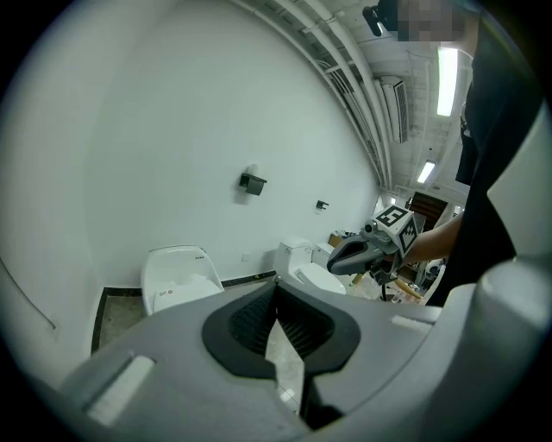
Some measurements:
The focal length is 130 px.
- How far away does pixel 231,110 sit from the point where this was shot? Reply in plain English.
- It's about 0.75m away.
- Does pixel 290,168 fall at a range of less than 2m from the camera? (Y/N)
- Y
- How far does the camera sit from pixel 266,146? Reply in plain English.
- Its depth is about 1.03m.
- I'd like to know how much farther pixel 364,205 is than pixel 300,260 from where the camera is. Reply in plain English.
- My estimate is 2.08m.
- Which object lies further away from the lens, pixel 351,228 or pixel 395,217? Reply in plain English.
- It's pixel 351,228.
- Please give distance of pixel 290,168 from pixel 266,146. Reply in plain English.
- It's about 0.35m.
